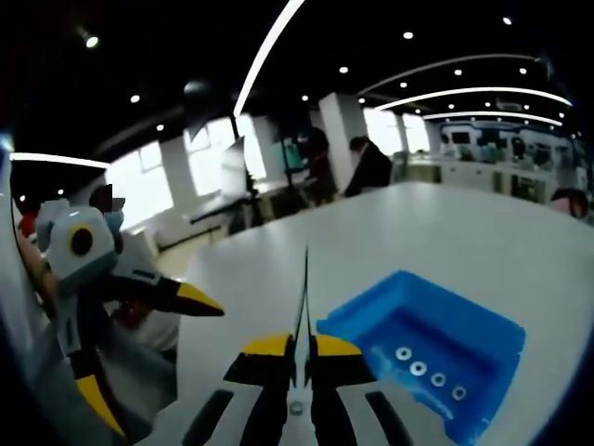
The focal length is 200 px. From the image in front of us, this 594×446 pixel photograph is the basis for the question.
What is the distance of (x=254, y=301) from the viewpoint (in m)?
0.303

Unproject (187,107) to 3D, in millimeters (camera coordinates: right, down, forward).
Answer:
(-609, -723, 772)

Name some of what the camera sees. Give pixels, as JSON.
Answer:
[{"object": "blue container", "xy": [465, 321]}]

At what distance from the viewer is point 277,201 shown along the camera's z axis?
8.611 feet

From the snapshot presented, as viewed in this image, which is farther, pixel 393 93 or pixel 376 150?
pixel 393 93

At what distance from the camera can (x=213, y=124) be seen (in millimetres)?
3218

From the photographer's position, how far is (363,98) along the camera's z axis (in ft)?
11.508

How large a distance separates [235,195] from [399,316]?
78.1cm

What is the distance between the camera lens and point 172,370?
17.3cm

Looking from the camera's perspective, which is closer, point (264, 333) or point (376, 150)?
point (264, 333)

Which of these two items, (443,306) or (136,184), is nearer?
(443,306)

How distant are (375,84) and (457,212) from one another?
3.996 m

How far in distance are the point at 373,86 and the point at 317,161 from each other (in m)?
2.508

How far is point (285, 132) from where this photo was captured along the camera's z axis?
1670 millimetres

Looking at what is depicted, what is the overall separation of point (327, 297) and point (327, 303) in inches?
0.47

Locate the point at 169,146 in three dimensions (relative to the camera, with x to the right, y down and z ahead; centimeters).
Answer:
(-257.1, -183.9, 296.9)

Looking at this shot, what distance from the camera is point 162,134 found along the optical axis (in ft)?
9.278

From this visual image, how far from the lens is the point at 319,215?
693 mm
